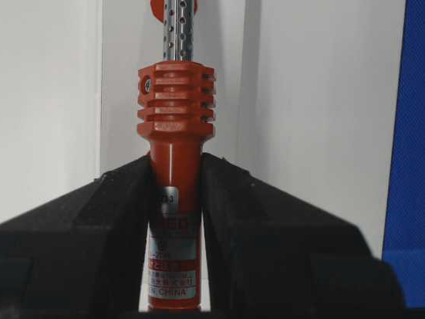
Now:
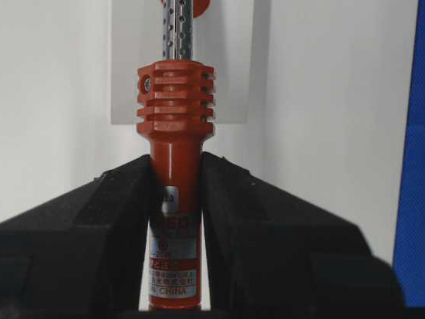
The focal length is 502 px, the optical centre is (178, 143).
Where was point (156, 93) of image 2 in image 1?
moved
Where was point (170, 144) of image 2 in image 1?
moved
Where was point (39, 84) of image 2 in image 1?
hidden
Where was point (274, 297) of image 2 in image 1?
on the gripper
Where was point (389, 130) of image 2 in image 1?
hidden
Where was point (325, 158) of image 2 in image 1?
hidden
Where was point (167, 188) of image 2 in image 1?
moved
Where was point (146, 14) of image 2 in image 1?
hidden
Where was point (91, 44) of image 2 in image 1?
hidden
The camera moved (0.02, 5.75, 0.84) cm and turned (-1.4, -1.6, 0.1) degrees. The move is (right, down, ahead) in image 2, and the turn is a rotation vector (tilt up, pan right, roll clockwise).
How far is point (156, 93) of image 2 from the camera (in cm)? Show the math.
In image 1: it moved, so can't triangulate
Depth by eye: about 14.9 cm
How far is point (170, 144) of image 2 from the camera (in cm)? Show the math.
In image 1: it moved, so can't triangulate
Depth by eye: about 15.0 cm
